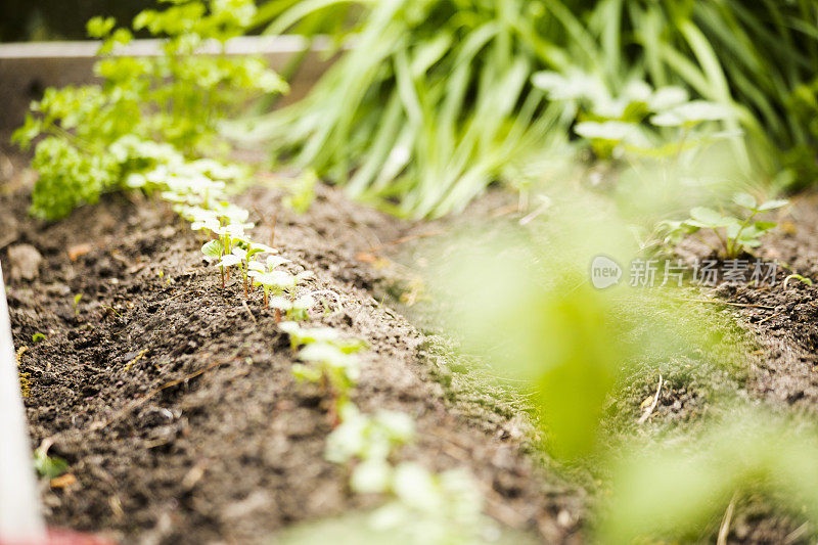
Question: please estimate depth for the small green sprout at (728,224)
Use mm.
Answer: 796 mm

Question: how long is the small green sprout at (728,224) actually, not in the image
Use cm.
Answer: 12.0 cm

